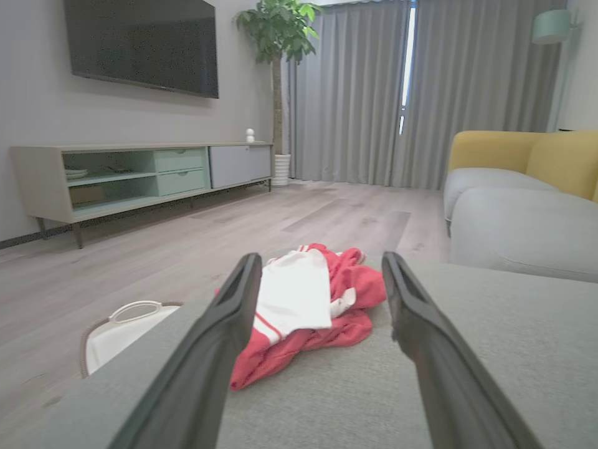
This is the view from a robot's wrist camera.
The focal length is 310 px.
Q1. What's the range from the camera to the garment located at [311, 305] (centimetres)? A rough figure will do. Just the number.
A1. 30

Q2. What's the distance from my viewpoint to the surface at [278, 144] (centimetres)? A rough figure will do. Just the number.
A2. 351

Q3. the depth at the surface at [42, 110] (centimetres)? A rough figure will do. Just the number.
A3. 167

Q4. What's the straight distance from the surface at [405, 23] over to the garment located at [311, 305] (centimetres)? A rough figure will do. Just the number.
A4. 394

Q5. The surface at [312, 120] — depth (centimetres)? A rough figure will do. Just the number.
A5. 395

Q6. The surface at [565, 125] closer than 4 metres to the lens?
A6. Yes.

